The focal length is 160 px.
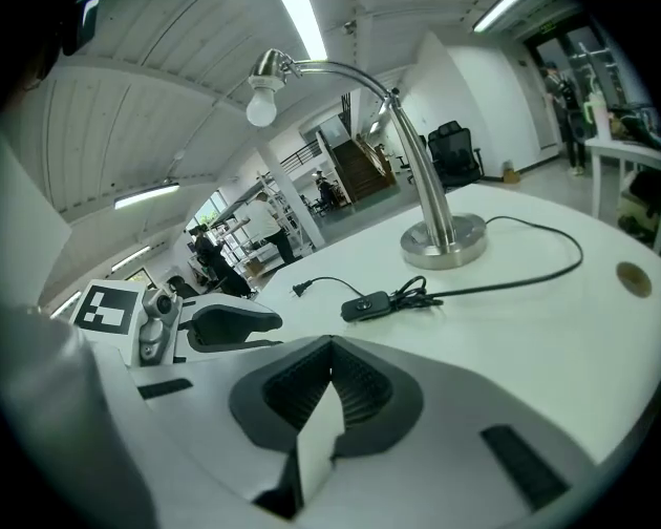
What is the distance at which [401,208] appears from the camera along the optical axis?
2995mm

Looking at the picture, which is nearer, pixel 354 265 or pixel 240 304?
pixel 240 304

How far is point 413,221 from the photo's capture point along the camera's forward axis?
0.380 m

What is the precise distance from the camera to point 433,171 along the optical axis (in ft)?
0.625

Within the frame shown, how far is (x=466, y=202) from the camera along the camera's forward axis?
0.324 m

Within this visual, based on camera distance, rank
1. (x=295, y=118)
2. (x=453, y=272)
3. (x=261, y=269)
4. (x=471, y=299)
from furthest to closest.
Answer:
(x=261, y=269) → (x=295, y=118) → (x=453, y=272) → (x=471, y=299)

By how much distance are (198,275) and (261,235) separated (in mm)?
4455

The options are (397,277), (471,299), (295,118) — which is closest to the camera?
(471,299)

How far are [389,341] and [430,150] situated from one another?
364.7 cm

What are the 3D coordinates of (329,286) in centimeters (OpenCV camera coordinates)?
(-0.1, 4.6, 33.6)

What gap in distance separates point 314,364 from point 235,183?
5503 millimetres

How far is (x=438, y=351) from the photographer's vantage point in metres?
0.126

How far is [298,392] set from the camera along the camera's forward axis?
0.071m

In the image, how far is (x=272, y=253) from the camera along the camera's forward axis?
4130 millimetres

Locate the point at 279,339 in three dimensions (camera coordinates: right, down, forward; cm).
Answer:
(-9.2, 13.6, 26.5)

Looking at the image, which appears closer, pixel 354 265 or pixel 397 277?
pixel 397 277

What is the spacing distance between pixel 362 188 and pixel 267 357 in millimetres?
5444

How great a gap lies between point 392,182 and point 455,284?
5.257 meters

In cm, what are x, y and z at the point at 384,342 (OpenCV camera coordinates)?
(6.2, 9.0, 16.7)

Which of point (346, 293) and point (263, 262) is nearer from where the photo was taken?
point (346, 293)

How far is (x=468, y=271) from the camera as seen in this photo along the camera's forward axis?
0.176 metres

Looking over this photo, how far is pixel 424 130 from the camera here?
2.806 m

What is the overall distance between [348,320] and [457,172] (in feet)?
8.828
